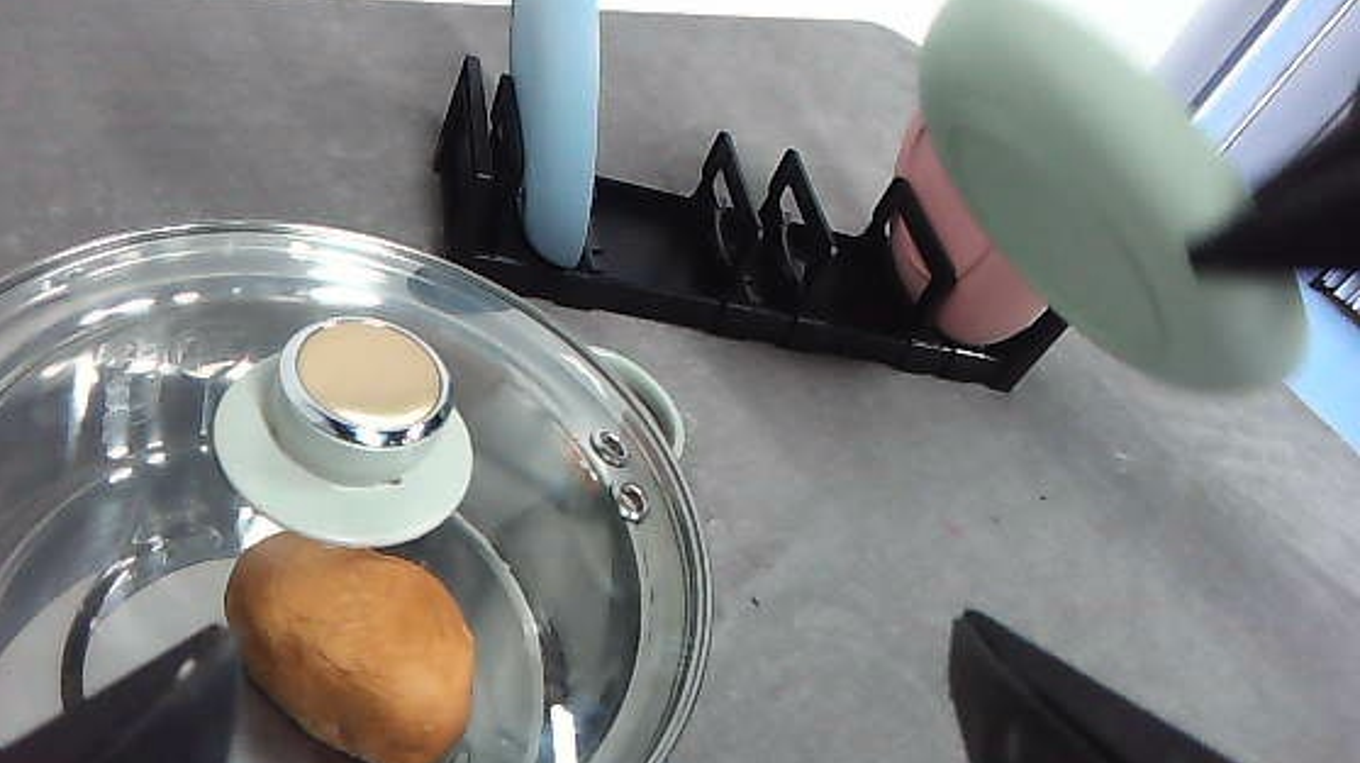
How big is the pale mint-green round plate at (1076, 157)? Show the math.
True size ≈ 16.4 cm
Edge pixels: (944, 11), (1272, 382)
Size in the image = √((1272 − 944)² + (382 − 11)²) = 495 px
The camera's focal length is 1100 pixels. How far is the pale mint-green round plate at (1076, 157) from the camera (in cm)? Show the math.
Depth = focal length × true size ÷ size in the image = 1100 × 16.4 ÷ 495 = 36.4 cm
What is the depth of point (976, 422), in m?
0.733
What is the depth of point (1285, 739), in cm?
62.6
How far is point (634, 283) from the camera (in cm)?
66.3
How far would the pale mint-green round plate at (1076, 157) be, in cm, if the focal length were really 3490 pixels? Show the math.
Depth = focal length × true size ÷ size in the image = 3490 × 16.4 ÷ 495 = 115.6 cm
